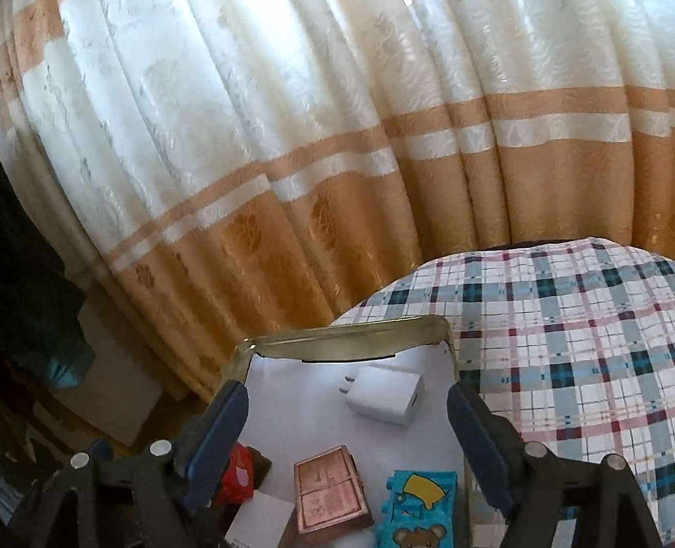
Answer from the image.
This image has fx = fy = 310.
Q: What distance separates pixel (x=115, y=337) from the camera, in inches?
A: 38.7in
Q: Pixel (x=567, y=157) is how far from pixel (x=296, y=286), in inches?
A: 21.5in
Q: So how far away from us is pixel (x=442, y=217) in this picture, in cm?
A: 40.9cm
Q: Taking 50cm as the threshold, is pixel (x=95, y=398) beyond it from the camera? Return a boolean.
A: true
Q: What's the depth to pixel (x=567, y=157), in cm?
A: 28.3cm
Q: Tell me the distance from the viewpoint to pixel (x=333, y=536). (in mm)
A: 130mm
